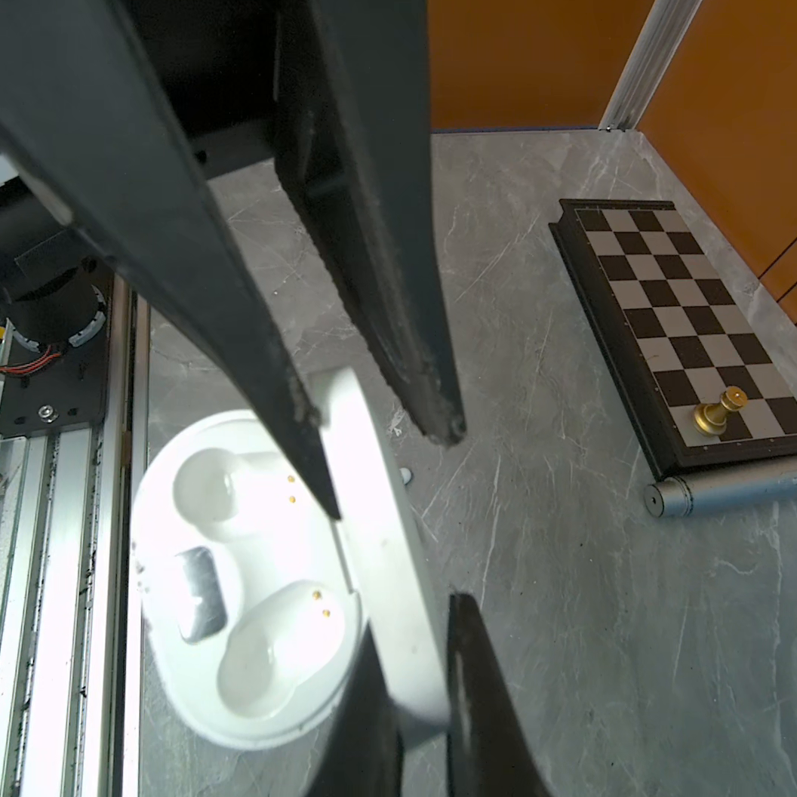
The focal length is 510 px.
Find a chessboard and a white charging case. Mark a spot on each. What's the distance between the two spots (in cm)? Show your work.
Chessboard: at (681, 346), depth: about 50.4 cm
White charging case: at (314, 576), depth: about 9.6 cm
Gap across the image: about 27.6 cm
Depth gap = 50.4 - 9.6 = 40.8 cm
Distance = sqrt(gap across the image^2 + depth gap^2) = sqrt(27.6^2 + 40.8^2) = 49.3 cm
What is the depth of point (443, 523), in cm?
40.3
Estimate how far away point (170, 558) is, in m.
0.092
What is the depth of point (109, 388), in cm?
42.2
